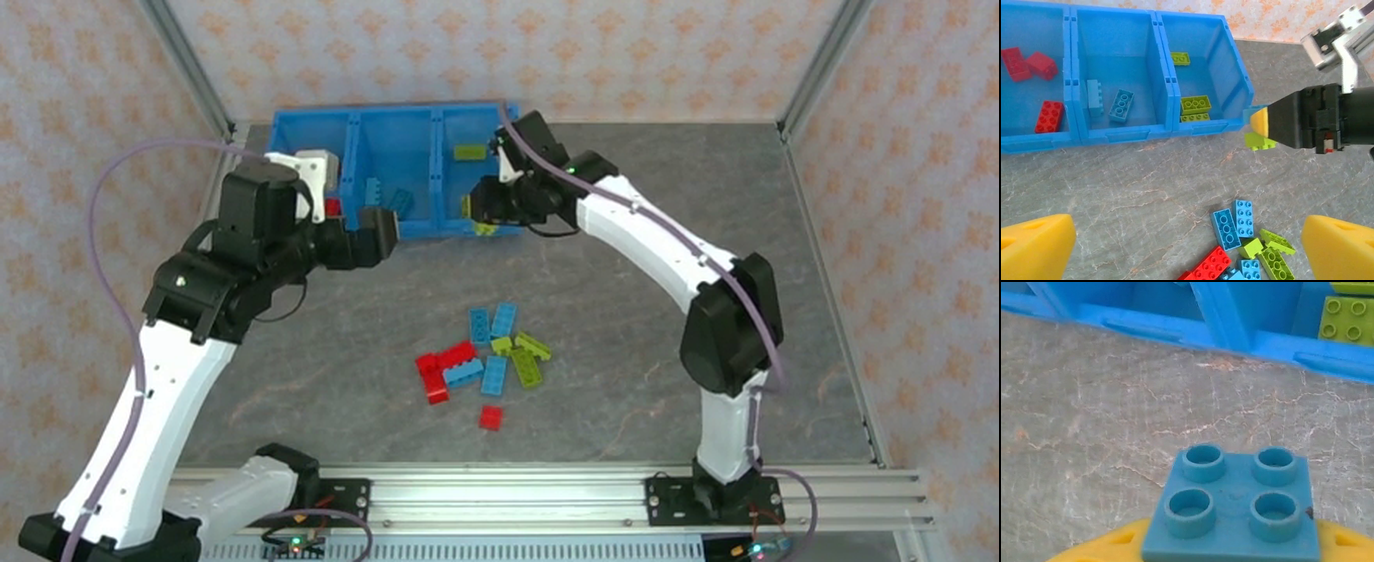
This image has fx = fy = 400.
[INFO] camera-to-blue brick located at (1235, 534) distance: 0.074 m
[INFO] the spot at (1357, 284) to the blue brick located at (1235, 534) straight line: 0.205 m
[INFO] farther item, the spot at (1210, 536) vs the spot at (1163, 459): The spot at (1163, 459)
[INFO] farther target (the spot at (1154, 529), the spot at (1357, 284)): The spot at (1357, 284)
[INFO] the spot at (1163, 459)–the spot at (1210, 536) distance: 0.257 m
